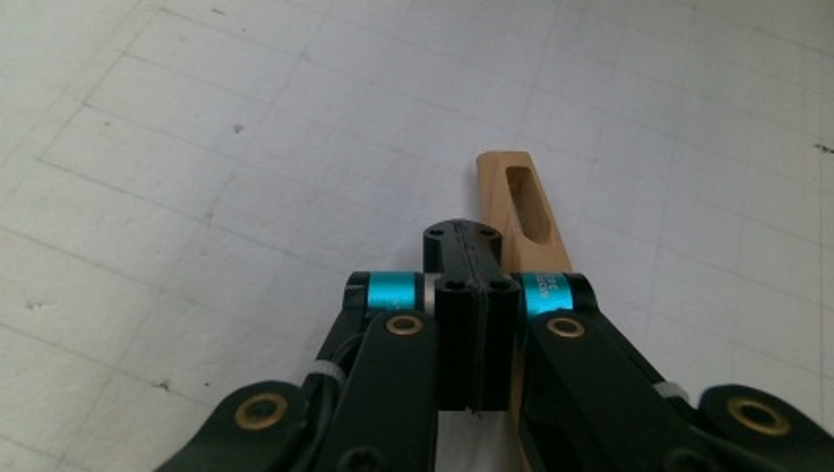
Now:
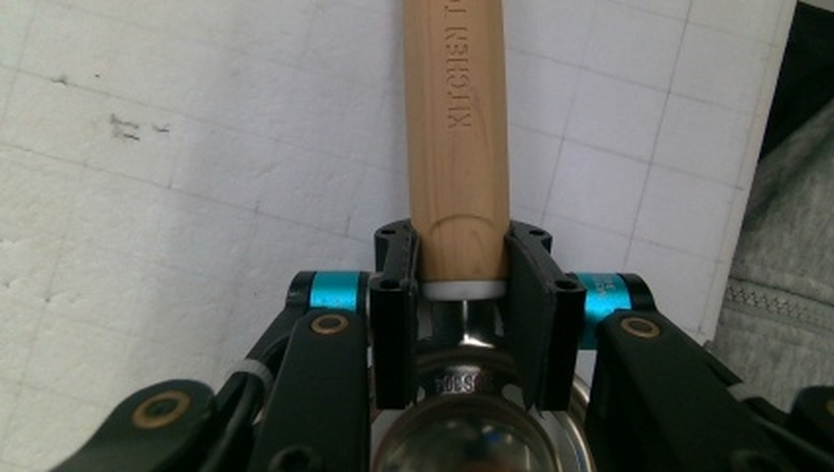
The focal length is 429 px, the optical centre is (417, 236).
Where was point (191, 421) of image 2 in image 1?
on the gripper
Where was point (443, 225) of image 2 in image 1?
moved
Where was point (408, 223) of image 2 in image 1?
on the gripper
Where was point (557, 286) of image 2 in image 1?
on the gripper
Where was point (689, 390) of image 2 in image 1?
on the gripper
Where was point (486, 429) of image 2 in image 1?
out of view
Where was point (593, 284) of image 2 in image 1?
on the gripper
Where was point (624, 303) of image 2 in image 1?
on the gripper
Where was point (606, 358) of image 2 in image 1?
on the gripper
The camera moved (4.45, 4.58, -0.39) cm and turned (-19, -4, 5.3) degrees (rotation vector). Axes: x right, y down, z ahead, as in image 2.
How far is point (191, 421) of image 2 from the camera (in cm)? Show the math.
Match in image 1: it moves with the camera, so can't triangulate
Estimated depth ≈ 5.3 cm
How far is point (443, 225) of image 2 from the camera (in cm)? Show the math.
Match in image 1: it moved, so can't triangulate
Estimated depth ≈ 8.4 cm
